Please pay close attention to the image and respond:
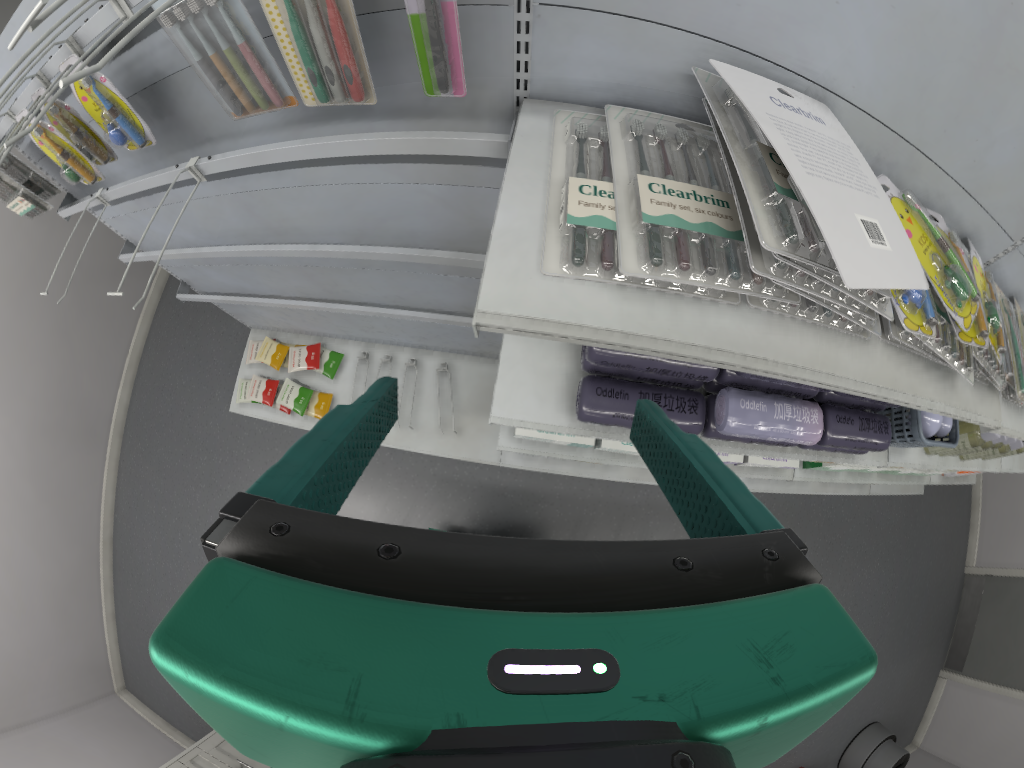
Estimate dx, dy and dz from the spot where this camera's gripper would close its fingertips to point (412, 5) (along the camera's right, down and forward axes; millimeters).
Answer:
(-85, -326, 0)

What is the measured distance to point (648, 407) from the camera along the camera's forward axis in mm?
194

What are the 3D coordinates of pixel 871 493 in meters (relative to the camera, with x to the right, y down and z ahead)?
(1.757, 0.535, 1.285)

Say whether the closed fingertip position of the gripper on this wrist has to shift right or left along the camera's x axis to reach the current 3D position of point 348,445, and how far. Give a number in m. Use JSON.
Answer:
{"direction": "left", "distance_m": 0.063}

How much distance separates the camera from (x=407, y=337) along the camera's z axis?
1342 millimetres

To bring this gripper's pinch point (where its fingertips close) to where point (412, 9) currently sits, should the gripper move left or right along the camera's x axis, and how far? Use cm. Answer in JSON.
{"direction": "left", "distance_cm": 8.6}

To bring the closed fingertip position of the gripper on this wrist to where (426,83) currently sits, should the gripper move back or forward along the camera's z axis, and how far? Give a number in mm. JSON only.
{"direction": "forward", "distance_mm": 92}

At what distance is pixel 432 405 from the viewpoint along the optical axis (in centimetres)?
139.7

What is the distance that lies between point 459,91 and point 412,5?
0.11m

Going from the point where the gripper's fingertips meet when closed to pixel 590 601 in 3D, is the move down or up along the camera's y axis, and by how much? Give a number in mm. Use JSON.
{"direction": "down", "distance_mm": 24}

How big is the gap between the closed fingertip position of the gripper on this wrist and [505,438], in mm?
787

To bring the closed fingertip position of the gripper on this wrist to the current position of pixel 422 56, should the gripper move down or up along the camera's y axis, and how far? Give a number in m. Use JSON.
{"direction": "up", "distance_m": 0.315}

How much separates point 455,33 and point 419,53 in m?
0.04

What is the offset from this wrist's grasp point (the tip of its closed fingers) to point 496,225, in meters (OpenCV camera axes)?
(-0.017, -0.156, 0.125)

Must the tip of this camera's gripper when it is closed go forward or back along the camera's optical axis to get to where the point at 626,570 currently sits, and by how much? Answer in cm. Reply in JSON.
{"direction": "back", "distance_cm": 14.0}

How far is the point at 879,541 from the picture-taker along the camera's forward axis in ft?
4.40

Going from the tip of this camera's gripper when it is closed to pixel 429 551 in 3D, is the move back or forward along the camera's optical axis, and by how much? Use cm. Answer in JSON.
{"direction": "back", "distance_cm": 13.9}

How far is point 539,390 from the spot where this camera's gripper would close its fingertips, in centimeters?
41.9

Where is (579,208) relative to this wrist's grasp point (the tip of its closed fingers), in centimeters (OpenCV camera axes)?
(5.7, -16.8, 10.9)
